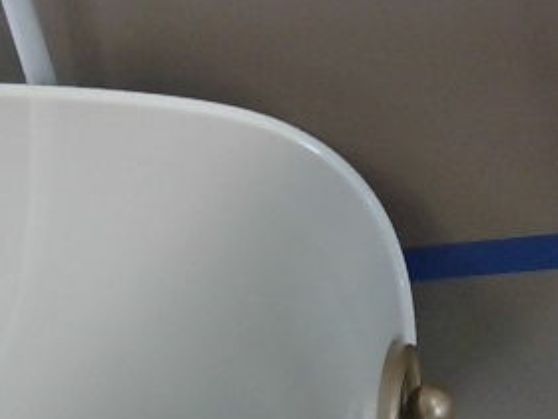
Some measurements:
Operator: Depth reading at the spot at pixel (170, 62)? Tell me briefly.
Robot: Roughly 0.232 metres from the viewpoint.
Operator: Camera-to-spot at pixel (413, 158) range? Tell me briefly.
Robot: 0.226 metres, roughly.
Operator: How far away from the viewer does the spot at pixel (140, 22) sit? Tell me briefly.
Robot: Looks like 0.230 metres.
Operator: For this image, determine the depth of the spot at pixel (232, 14). Tell me briefly.
Robot: Roughly 0.222 metres.
Operator: Please determine how far apart the spot at pixel (172, 90) and the spot at pixel (413, 158) are. Tell me briefly.
Robot: 0.063 metres
Operator: 0.1 metres: is the spot at pixel (172, 90) farther than that from the camera? Yes or no?
Robot: Yes
